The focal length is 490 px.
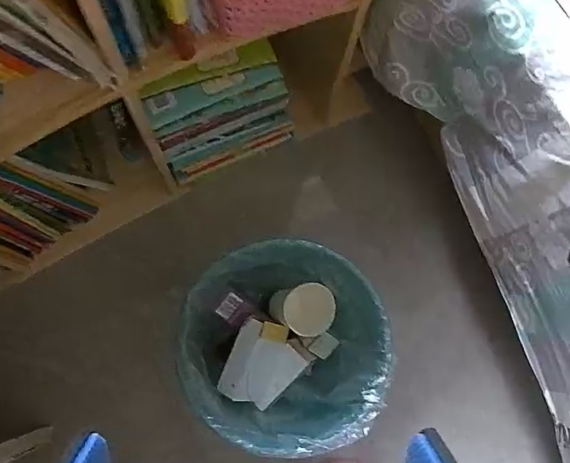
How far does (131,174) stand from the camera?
31.81 inches

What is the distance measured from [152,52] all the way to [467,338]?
676 mm

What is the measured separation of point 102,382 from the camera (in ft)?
2.42

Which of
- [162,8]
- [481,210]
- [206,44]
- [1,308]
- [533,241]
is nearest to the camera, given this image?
[162,8]

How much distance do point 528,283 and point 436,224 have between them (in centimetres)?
25.8

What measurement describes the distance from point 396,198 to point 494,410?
16.42 inches

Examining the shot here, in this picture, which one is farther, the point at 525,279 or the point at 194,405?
the point at 525,279

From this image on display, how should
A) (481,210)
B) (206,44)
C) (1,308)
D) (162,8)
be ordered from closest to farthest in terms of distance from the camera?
(162,8) → (206,44) → (481,210) → (1,308)

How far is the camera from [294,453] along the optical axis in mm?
480

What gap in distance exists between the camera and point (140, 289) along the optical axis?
0.79 meters

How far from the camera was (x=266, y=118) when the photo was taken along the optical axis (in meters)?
0.74

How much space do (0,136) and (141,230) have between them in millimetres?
385

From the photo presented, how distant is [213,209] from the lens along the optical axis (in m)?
0.83

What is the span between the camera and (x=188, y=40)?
0.46 meters

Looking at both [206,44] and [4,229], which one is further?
[4,229]

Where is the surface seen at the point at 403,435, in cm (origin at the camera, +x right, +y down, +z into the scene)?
(20.5, 33.6, 75.5)

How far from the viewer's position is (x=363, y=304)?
57.0cm

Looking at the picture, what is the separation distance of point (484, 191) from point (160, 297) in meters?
0.53

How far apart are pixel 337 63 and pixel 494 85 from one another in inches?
9.07

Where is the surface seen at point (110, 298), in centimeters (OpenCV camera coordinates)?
(-29.0, 10.5, 77.6)

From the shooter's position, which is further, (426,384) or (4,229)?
(426,384)

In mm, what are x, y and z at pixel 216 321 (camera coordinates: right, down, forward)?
(-91, 118, 639)

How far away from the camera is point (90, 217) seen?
0.79m
